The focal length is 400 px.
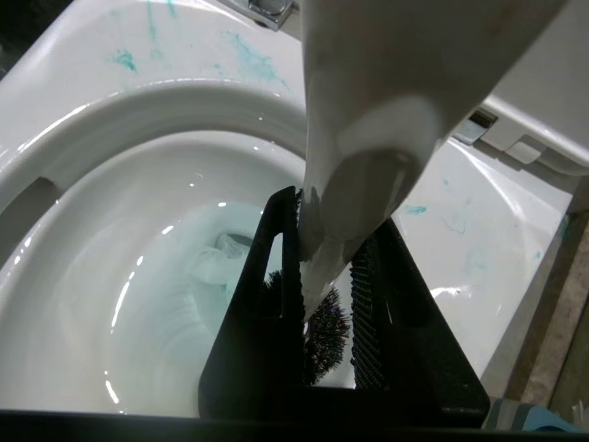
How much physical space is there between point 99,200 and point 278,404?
32.4cm

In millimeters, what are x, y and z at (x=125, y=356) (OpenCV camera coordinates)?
(-162, 129, 372)

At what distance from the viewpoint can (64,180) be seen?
303mm

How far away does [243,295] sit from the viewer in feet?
0.282

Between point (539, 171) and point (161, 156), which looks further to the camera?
point (161, 156)

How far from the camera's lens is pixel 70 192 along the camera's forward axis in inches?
12.47

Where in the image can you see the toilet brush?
[370,123]

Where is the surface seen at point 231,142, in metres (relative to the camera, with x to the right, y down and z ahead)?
(-0.057, -0.070, 0.352)

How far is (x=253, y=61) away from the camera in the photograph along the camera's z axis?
29.9cm

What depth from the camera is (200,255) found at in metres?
0.431

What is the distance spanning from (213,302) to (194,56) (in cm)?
24.5

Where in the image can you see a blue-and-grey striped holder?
[529, 424]

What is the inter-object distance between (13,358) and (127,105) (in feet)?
0.715

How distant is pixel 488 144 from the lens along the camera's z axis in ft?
0.965

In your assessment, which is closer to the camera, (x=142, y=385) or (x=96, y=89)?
(x=96, y=89)

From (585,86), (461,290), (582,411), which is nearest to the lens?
(585,86)

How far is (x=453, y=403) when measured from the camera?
0.218 ft

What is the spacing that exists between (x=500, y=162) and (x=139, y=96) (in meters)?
0.273

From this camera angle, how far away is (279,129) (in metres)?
0.327
